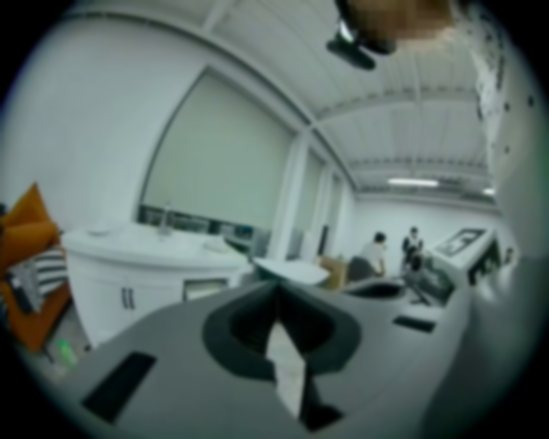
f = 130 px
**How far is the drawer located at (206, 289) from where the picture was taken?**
2.2 feet.

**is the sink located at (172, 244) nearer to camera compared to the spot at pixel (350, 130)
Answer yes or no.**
Yes.

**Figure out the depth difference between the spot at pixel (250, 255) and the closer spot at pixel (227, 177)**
2.4 feet.

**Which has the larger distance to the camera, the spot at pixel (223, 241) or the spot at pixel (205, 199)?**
The spot at pixel (205, 199).

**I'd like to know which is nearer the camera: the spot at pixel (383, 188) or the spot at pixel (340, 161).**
The spot at pixel (340, 161).

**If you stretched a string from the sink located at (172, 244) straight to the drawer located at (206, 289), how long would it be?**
1.2 feet.

